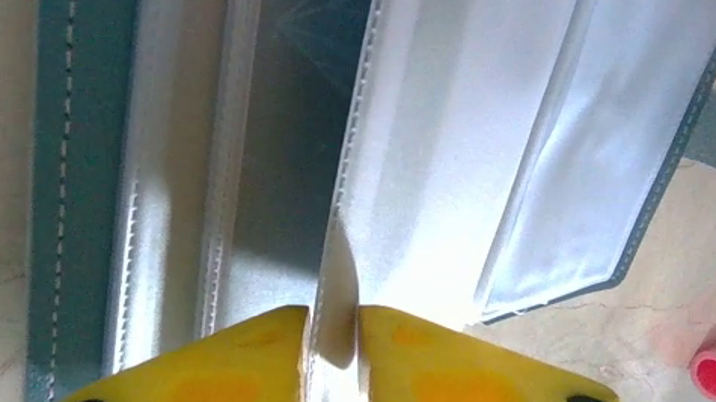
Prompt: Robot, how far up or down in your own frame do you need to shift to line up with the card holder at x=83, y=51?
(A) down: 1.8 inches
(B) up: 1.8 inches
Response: B

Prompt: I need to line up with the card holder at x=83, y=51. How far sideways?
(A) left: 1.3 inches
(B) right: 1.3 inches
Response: A

